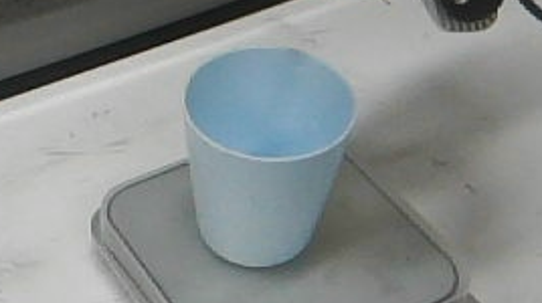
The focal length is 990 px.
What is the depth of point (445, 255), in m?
0.484
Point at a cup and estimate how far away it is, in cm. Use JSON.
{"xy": [269, 112], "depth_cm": 46.1}
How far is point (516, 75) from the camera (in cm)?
63.7
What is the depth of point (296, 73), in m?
0.448
